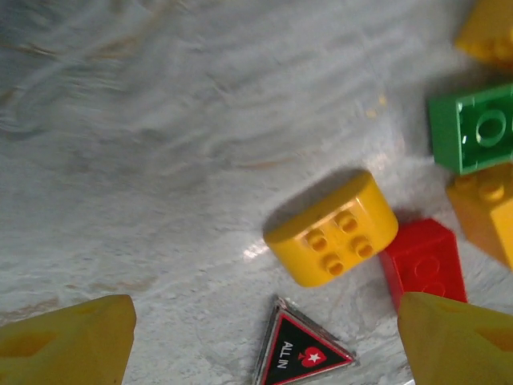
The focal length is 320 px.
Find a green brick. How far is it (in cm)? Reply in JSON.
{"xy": [470, 122], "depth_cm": 13.4}
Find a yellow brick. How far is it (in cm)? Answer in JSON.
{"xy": [351, 224], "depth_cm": 14.3}
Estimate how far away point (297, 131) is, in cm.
14.9
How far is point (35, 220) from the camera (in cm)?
15.3
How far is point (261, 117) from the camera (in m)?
0.145
